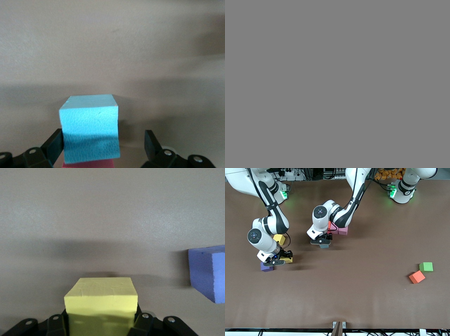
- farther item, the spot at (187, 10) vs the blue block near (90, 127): the spot at (187, 10)
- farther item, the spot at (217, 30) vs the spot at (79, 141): the spot at (217, 30)
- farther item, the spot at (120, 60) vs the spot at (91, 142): the spot at (120, 60)
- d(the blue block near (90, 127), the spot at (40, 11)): 159 millimetres
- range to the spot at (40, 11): 173 millimetres
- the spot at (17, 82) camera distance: 181 millimetres
